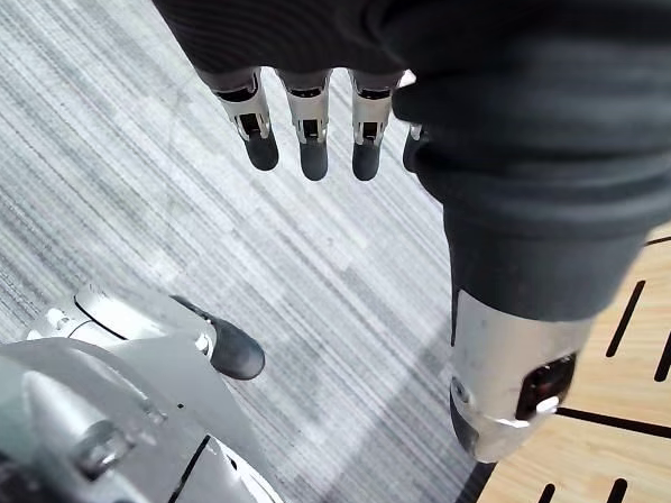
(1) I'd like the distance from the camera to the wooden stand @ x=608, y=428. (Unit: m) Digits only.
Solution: 0.451
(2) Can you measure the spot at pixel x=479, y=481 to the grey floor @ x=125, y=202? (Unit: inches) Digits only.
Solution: 30.8
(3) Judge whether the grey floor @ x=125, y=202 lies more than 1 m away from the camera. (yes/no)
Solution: No.
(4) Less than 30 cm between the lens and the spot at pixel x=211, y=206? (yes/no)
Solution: No.
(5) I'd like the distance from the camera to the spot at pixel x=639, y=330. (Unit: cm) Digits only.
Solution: 53.3
